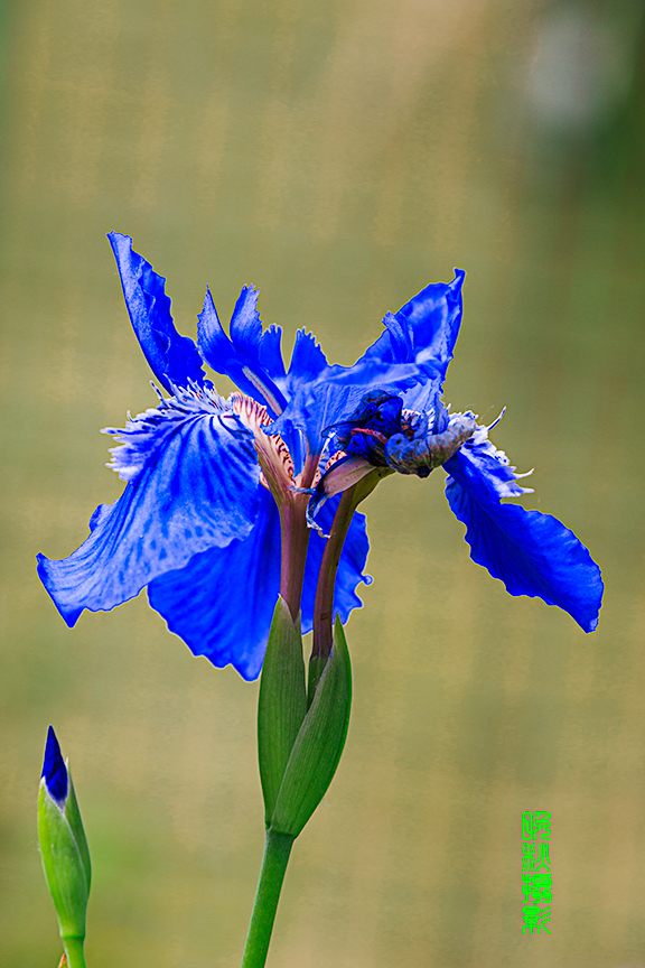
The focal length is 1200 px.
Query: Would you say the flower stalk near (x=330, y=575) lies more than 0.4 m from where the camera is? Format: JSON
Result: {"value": false}
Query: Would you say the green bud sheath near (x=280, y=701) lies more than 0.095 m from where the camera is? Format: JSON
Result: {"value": true}
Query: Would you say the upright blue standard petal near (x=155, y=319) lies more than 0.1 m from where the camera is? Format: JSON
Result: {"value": true}
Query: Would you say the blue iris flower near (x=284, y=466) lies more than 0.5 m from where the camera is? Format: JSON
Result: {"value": false}
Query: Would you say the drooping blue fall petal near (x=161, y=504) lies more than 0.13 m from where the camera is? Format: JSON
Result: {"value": true}
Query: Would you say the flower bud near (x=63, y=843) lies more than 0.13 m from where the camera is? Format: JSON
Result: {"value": true}
